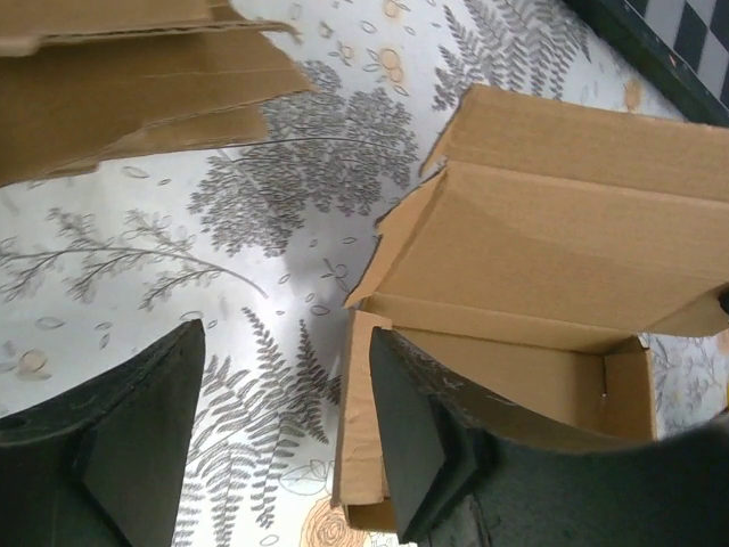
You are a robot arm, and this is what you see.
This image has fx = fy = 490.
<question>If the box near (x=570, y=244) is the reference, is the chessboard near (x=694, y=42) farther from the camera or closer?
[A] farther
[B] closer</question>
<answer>A</answer>
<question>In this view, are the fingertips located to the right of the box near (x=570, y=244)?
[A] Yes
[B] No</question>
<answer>B</answer>
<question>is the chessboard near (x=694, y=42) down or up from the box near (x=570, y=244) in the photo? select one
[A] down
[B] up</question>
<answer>B</answer>
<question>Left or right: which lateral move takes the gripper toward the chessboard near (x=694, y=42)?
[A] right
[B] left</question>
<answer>A</answer>
